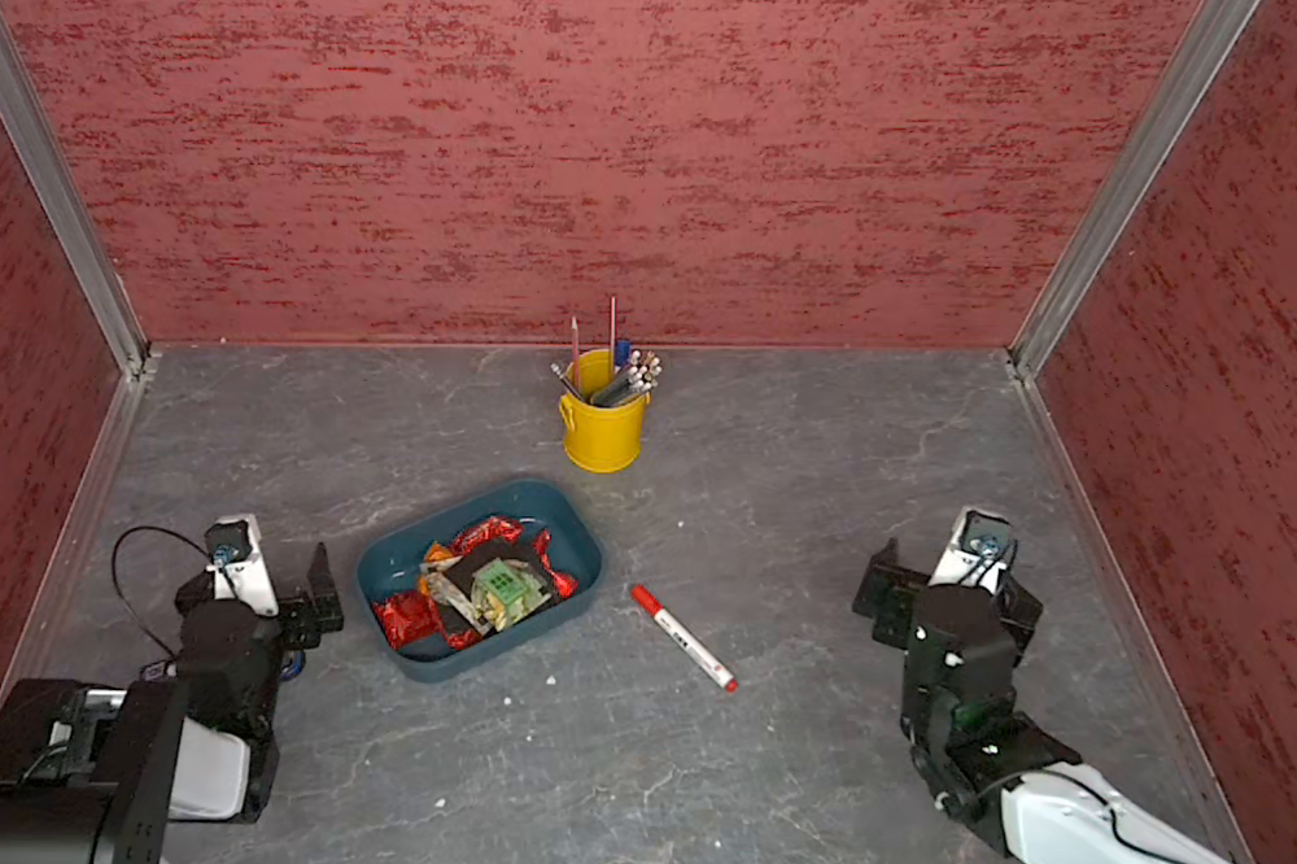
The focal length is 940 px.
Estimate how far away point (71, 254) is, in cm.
112.1
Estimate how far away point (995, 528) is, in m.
0.729
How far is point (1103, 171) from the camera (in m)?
1.062
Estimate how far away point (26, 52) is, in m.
0.959
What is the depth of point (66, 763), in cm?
52.9
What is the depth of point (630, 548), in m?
1.048
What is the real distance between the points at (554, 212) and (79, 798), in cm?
80.8
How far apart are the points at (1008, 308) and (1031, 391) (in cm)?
12.4
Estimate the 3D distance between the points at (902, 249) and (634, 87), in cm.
40.9
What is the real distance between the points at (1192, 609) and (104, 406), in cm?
129.3
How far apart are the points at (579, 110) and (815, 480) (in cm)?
50.0
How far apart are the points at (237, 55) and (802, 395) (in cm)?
76.1
